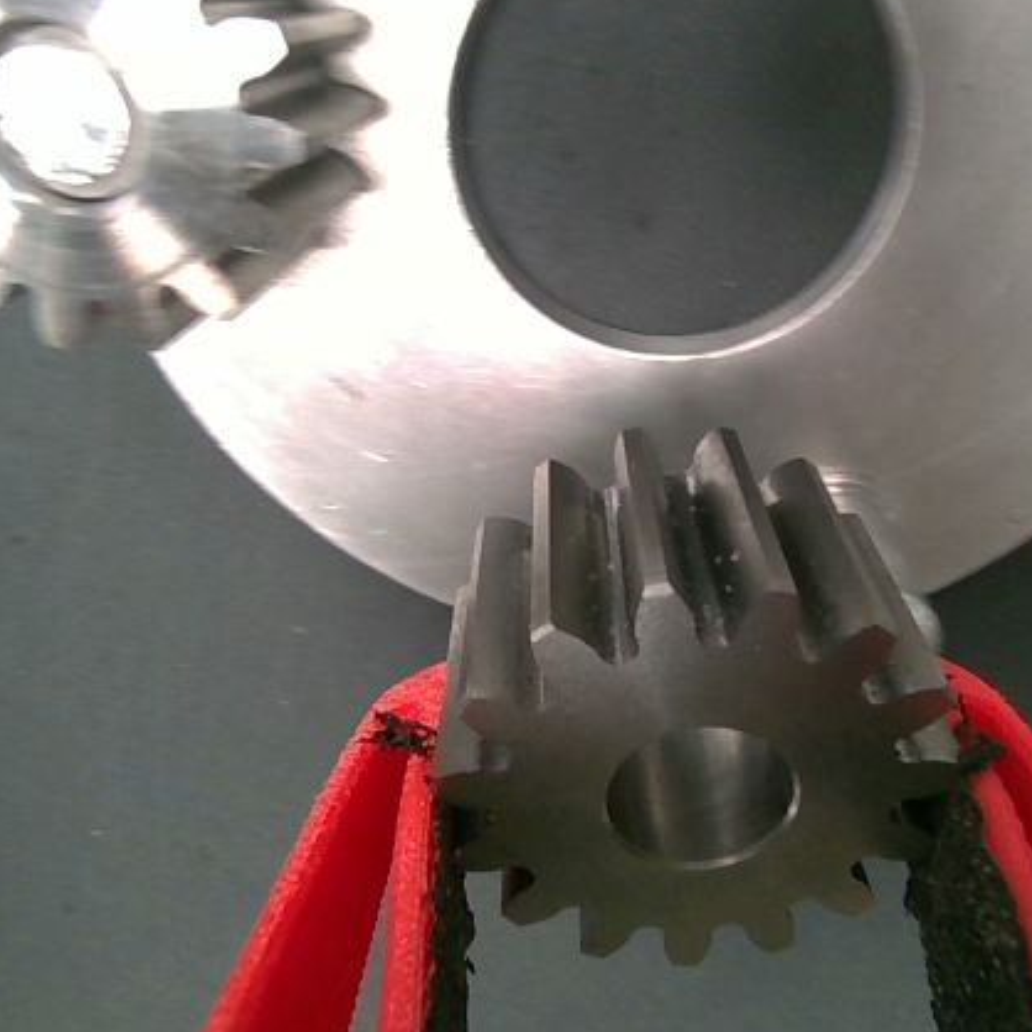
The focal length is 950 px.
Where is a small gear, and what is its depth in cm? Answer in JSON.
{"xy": [697, 707], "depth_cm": 7.2}
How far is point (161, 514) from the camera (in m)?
0.136
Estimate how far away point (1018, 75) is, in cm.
10.2
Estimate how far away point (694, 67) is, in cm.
10.7
